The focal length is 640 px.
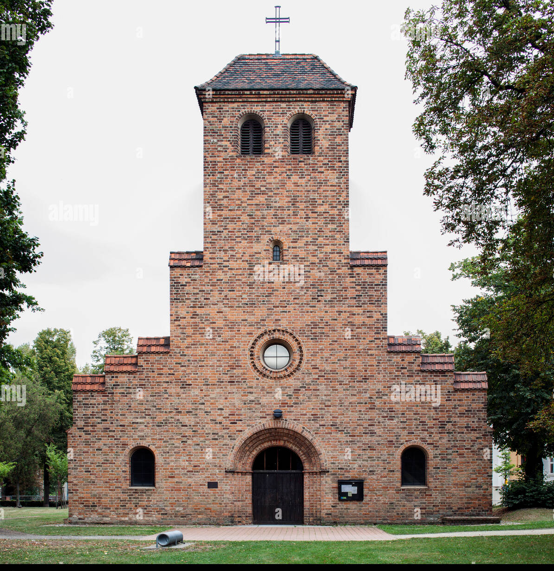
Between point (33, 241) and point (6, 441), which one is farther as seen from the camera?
point (6, 441)

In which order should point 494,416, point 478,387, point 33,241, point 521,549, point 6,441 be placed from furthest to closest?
point 6,441, point 494,416, point 478,387, point 33,241, point 521,549

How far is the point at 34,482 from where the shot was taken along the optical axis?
4205 cm

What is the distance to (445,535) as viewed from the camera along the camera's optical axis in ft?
54.0

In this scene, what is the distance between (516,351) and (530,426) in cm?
207

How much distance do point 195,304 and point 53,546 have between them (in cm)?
856

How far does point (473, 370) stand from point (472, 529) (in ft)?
32.5

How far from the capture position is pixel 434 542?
48.1ft

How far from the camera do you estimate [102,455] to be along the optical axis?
19.9 metres

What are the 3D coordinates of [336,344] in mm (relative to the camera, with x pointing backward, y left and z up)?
(-20342, -1893, -1900)

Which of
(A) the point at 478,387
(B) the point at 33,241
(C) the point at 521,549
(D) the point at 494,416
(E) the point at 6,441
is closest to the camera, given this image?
(C) the point at 521,549

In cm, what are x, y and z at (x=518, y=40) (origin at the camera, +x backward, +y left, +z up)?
(-1314, -495, 502)

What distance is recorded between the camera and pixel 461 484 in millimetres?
19671

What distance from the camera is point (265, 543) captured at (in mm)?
14840

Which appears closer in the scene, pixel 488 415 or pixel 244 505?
pixel 244 505

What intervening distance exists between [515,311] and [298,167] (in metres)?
9.65

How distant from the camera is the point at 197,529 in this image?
18.7 metres

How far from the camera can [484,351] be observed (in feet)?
84.7

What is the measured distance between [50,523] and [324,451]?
30.7ft

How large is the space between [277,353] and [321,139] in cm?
732

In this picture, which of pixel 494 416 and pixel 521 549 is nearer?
pixel 521 549

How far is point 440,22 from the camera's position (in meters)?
15.1
